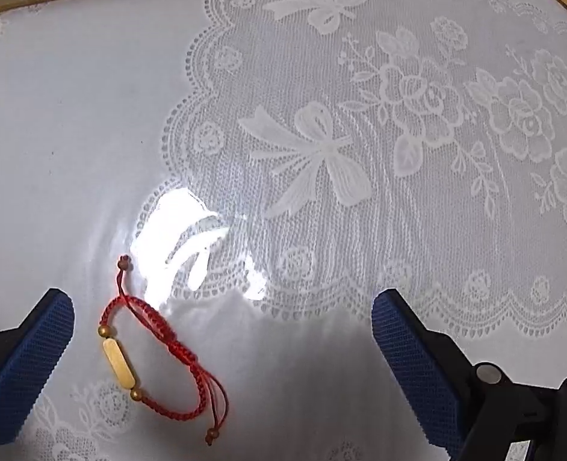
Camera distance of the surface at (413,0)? 24.9 centimetres
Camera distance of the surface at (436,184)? 21.4 centimetres
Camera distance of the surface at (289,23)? 23.3 centimetres
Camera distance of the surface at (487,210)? 21.3 centimetres
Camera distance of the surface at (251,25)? 23.0 centimetres
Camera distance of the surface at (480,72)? 23.8 centimetres
